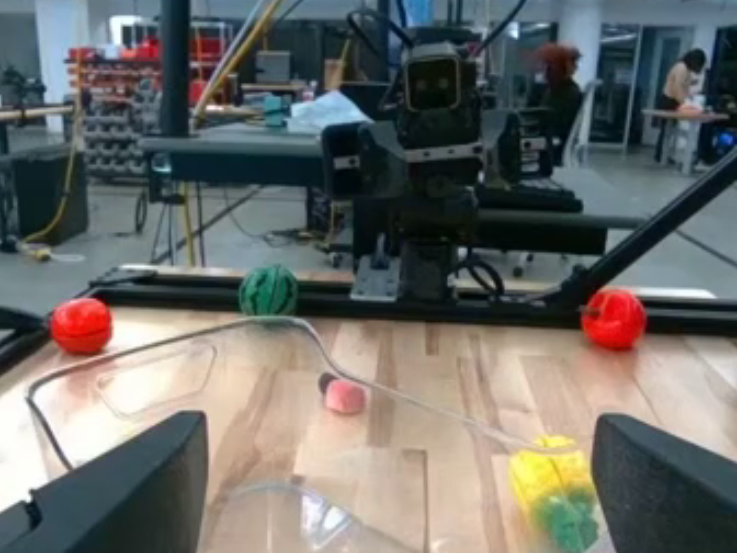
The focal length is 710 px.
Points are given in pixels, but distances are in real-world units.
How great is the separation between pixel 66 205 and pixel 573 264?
3.416 metres

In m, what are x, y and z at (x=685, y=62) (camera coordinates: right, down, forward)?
(1.779, -1.199, 4.127)

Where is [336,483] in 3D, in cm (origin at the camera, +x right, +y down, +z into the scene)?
(-2.1, 13.4, 45.1)

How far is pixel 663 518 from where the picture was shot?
87mm

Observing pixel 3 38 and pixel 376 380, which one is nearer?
pixel 376 380

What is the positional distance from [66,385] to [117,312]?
171mm

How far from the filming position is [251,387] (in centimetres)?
58.0

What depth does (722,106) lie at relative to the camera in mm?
4233

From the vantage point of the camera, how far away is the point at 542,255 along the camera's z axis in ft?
3.007

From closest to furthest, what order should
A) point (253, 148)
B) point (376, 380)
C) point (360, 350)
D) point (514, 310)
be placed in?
point (376, 380), point (360, 350), point (514, 310), point (253, 148)

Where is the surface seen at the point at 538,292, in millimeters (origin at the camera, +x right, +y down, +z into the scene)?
(178, 18, 757)

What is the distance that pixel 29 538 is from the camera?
6.4cm

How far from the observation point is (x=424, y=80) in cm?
59.3

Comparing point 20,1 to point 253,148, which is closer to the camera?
point 253,148

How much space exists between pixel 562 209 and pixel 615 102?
3.826 metres

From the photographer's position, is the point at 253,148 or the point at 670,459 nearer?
the point at 670,459

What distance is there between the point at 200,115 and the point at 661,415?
954mm

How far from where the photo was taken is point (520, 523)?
0.417 meters

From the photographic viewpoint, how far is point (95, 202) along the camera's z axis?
173.57 inches

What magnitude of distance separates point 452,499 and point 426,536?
1.70 inches

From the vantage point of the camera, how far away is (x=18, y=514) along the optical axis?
69mm

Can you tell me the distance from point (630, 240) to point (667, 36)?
4054mm

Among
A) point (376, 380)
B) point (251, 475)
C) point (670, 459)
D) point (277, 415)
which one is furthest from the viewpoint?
point (376, 380)
